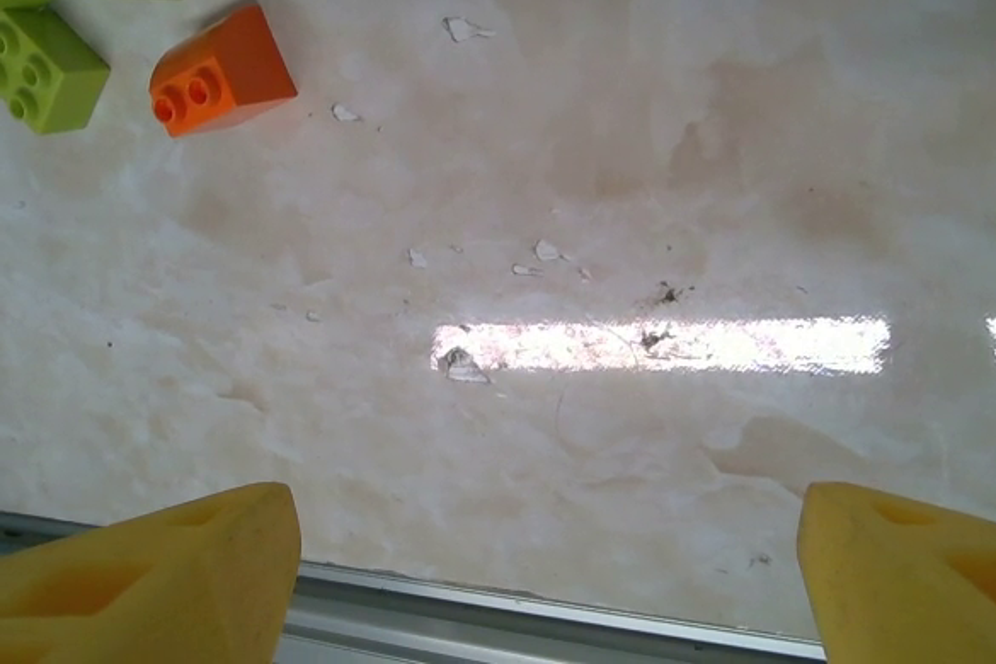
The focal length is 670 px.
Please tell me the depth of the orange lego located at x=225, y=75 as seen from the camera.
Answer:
Depth: 20.1 cm.
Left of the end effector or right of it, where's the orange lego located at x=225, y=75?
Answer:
I'd say left.
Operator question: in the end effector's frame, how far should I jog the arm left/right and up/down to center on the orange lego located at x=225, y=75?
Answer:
The alignment correction needed for the orange lego located at x=225, y=75 in the tool frame is 9.6 cm to the left and 3.6 cm up.
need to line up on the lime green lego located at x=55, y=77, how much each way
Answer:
It needs 17.4 cm to the left and 2.9 cm up.
